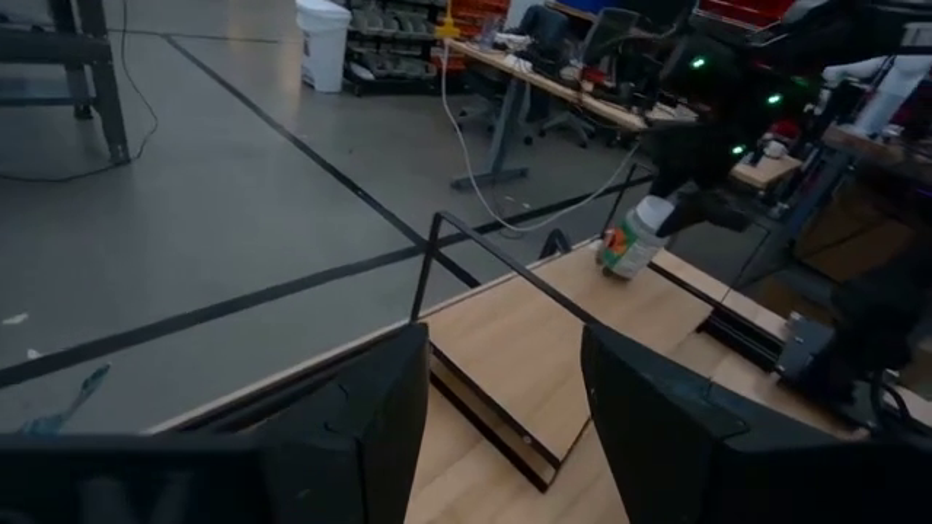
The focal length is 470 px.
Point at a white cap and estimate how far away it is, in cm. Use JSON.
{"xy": [651, 210], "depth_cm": 59.5}
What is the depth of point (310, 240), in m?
2.287
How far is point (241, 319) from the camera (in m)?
1.768
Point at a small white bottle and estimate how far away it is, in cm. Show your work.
Location: (632, 245)
Opposite edges: (605, 270), (671, 204)
Apparent size = √((671 - 605)² + (270 - 204)²) = 93 px
Real size ≈ 12.5 cm
Distance = focal length · real size / apparent size = 470 · 12.5 / 93 = 63.2 cm
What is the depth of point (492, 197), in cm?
319.5
